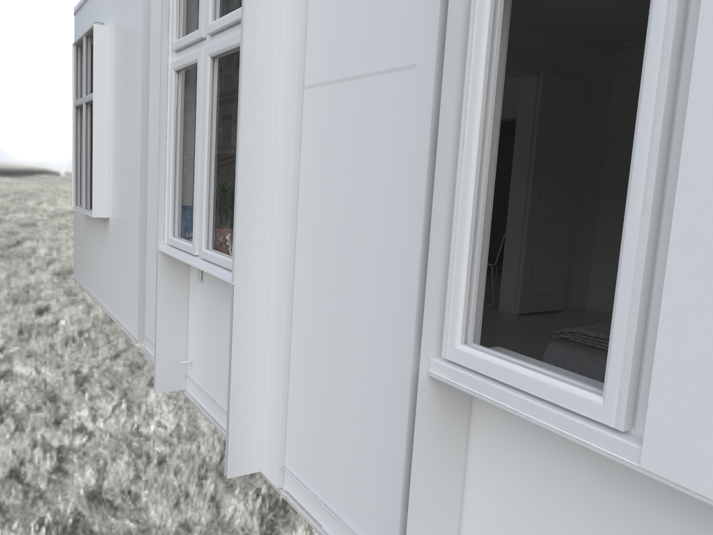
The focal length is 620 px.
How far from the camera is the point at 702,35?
899mm

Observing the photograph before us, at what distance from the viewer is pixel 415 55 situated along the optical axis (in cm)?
170

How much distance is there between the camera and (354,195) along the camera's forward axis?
1966 millimetres

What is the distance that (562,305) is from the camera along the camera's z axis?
6463mm

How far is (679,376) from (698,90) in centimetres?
43

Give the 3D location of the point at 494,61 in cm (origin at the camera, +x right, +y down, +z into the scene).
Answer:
(29, -43, 131)

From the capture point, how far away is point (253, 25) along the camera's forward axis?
7.44 ft

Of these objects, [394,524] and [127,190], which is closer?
[394,524]

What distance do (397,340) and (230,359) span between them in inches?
36.0

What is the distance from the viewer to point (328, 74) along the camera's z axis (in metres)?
2.09

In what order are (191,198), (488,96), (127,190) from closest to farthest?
(488,96)
(191,198)
(127,190)

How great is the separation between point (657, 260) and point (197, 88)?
231cm

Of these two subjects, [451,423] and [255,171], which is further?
[255,171]

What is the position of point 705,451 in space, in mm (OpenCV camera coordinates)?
(512, 273, 906)

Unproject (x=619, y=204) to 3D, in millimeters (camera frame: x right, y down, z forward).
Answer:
(2738, -634, 6433)

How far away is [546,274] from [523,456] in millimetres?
5110

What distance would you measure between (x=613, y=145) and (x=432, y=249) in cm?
580

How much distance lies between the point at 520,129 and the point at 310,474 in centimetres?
470

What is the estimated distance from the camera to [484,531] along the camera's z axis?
151 centimetres

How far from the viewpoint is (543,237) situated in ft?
20.2

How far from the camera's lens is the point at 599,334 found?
2856 mm

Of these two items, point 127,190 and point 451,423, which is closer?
point 451,423

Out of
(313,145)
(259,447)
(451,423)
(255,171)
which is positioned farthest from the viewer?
(259,447)
